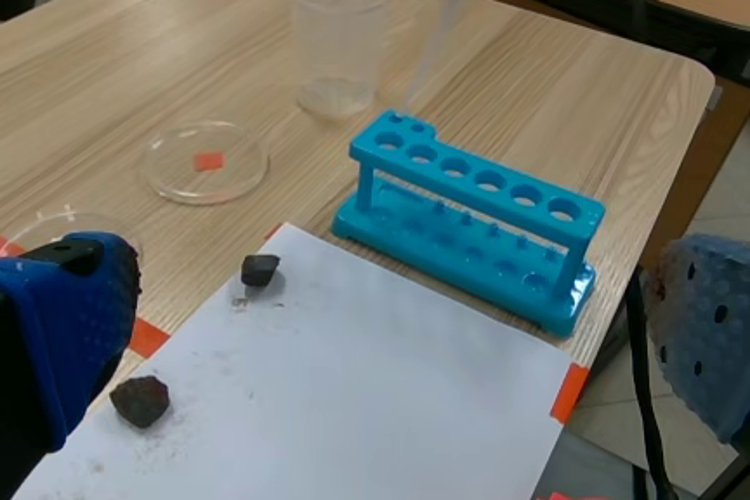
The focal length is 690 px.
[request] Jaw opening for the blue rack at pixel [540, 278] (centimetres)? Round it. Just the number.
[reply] 8
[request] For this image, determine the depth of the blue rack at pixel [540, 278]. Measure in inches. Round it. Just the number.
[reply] 17
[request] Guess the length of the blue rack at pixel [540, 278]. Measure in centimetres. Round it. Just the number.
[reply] 16
